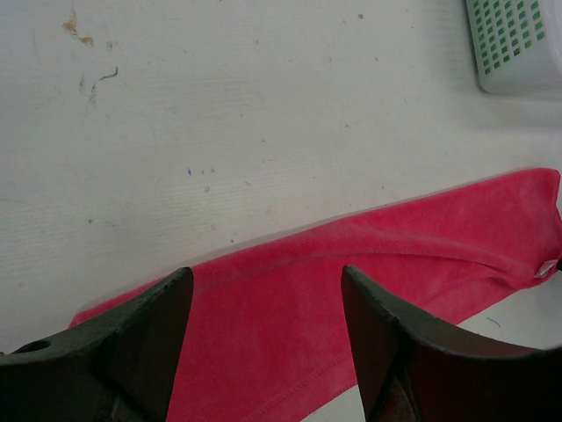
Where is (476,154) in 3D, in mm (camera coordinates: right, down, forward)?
(226, -71, 404)

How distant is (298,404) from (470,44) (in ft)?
1.49

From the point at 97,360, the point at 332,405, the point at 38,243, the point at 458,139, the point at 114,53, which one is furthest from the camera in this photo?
the point at 458,139

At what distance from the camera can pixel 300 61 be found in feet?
1.05

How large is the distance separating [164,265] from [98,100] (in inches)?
5.09

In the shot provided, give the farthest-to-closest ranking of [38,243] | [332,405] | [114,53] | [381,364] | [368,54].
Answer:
[368,54] → [332,405] → [114,53] → [38,243] → [381,364]

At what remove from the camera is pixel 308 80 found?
0.32 meters

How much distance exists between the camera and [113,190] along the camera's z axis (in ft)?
0.80

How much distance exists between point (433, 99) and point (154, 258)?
0.34 m

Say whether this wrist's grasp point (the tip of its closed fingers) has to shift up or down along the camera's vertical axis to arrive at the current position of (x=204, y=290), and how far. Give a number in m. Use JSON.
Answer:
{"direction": "down", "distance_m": 0.033}

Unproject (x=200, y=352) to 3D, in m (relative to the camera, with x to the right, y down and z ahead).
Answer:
(-0.063, 0.102, 0.250)

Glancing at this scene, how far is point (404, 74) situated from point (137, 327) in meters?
0.38

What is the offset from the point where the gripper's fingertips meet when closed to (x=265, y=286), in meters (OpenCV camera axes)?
(-0.009, 0.033, 0.127)

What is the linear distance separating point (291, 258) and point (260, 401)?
112mm

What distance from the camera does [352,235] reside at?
30.8cm

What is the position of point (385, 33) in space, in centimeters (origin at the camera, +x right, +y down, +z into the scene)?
(10.6, -19.5, 36.7)

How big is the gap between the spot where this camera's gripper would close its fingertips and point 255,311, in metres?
0.13

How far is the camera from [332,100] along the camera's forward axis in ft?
1.08

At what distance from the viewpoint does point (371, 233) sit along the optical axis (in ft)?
1.04

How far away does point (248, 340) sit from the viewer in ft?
0.87

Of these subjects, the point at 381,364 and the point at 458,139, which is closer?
the point at 381,364

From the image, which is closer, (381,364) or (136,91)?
(381,364)

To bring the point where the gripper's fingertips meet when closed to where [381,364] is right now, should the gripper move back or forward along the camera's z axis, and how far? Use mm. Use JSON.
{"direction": "back", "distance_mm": 56}

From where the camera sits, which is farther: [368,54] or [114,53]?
[368,54]

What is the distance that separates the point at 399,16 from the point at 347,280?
0.36 meters

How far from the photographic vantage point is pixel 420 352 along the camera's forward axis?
67 millimetres

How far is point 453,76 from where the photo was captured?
404mm
